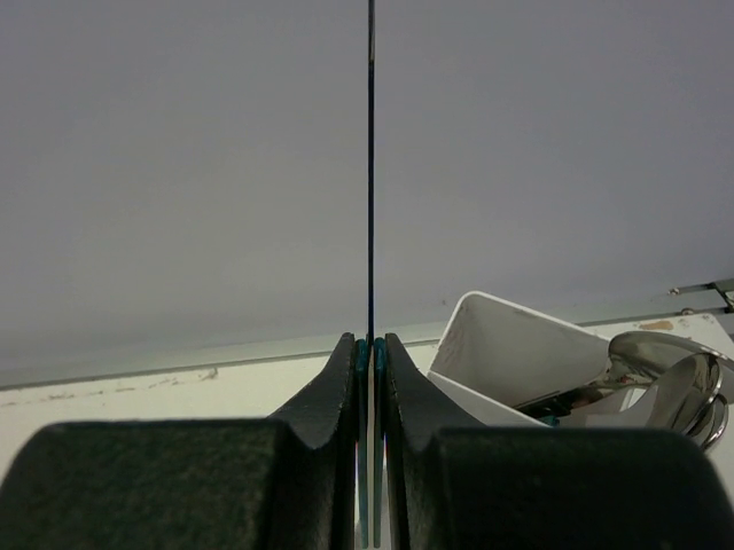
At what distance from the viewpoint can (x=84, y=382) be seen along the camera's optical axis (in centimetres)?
44.0

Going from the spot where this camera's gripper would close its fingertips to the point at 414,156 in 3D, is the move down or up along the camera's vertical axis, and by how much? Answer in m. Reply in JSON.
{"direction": "up", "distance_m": 0.107}

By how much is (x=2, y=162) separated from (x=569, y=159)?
1.326 feet

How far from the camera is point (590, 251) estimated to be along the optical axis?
387mm

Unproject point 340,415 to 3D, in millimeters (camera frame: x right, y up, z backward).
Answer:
(-7, -25, -83)

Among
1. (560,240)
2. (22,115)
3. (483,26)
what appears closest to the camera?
(483,26)

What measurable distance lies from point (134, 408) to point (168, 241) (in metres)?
0.16

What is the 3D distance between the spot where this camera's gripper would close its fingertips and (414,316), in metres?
0.29

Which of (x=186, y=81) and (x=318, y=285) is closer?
(x=186, y=81)

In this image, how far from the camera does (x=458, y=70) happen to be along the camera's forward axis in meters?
0.28

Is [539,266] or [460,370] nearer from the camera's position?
[460,370]

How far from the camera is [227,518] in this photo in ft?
0.10

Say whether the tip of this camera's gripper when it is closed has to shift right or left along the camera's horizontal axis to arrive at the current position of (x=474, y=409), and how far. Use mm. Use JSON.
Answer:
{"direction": "right", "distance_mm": 54}

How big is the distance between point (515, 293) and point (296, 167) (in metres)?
0.23

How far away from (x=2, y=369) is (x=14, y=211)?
224mm

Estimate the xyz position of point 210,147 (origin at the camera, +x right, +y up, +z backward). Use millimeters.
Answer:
(-115, 94, -312)

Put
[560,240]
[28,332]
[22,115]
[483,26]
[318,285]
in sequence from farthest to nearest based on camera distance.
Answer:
[28,332]
[318,285]
[560,240]
[22,115]
[483,26]

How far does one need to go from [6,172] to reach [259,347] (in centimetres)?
24.1

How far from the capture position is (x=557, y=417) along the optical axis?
0.758 feet

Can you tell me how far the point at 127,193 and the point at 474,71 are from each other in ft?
0.86

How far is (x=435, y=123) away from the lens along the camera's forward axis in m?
0.30

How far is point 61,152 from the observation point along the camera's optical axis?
1.021ft

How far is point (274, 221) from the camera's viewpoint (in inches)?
14.06

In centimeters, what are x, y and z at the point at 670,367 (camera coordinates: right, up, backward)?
(11.2, -3.2, -17.0)

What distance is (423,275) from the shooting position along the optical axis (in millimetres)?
403

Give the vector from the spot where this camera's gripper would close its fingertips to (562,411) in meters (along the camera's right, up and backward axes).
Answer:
(0.098, -0.049, -0.083)

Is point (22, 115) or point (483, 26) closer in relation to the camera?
point (483, 26)
